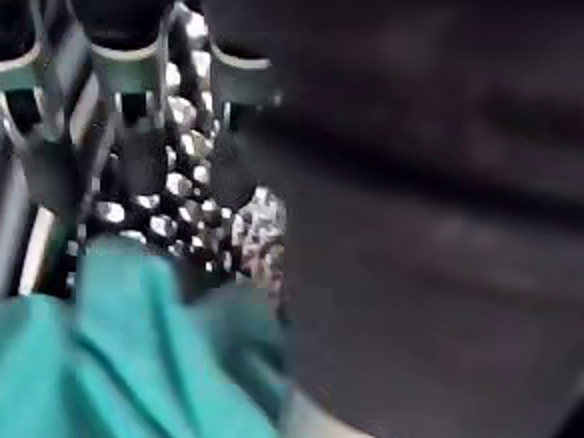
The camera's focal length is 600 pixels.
Camera distance of the surface at <125, 89>?
14.7 centimeters
What's the distance from my viewpoint to the surface at <463, 329>?
6.2 centimeters
What's the distance to the surface at <467, 271> from the camera position?
5.8 centimeters
The surface at <583, 347> is how far from the camera?
6.5 centimeters
please estimate depth for the surface at <367, 433>
6.4 centimeters
